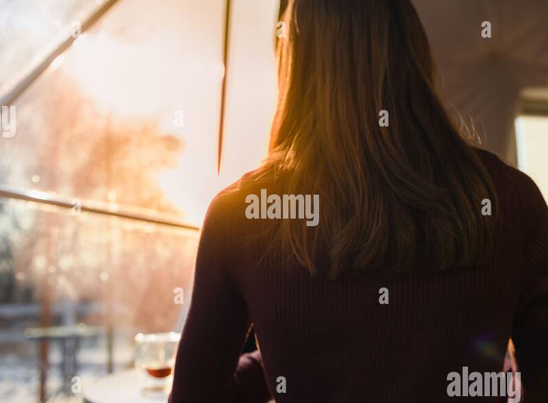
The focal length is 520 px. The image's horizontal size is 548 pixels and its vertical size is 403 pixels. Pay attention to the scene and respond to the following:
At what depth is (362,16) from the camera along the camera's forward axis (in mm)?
786

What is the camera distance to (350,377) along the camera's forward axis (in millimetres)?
626

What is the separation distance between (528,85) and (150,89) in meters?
2.52

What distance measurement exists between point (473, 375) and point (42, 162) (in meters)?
1.64

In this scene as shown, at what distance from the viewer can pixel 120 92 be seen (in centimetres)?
209

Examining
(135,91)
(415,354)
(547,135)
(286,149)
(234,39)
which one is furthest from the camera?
(547,135)

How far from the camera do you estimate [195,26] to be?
246 cm

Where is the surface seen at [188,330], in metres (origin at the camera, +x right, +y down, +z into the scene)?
(-0.11, 0.17, 0.68)

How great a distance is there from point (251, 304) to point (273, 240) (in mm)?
93

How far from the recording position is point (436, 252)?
0.63m

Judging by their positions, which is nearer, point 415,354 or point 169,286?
point 415,354

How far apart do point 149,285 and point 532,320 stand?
164 centimetres

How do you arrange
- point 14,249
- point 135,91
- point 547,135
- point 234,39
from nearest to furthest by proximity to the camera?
point 14,249, point 135,91, point 234,39, point 547,135

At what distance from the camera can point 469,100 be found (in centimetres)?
314

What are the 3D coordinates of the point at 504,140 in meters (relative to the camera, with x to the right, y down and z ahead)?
(1.38, -0.36, 3.13)

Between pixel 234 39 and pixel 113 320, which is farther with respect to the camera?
pixel 234 39

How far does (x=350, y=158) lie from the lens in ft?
2.27

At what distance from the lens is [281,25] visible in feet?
2.99

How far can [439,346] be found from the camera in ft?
2.05

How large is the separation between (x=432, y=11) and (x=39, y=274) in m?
2.34

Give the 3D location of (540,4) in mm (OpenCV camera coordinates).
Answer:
(1478, -1087, 2949)

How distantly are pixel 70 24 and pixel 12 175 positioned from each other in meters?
0.56

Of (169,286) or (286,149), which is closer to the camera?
(286,149)
